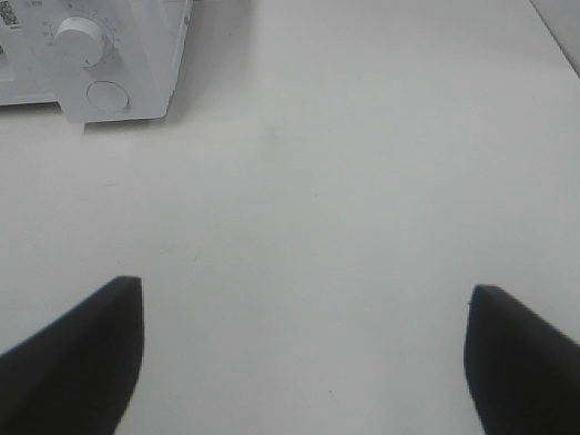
Input: by how far is the microwave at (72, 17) above or below the gripper axis in the wrist cam image
Round it.
Output: Up by 4 centimetres
Input: How should I move, left or right, to get my gripper in line with the microwave?
Output: Left
Input: Please estimate how far the microwave lies ahead of the gripper tips along its pointing axis. Round it.
Output: 37 centimetres
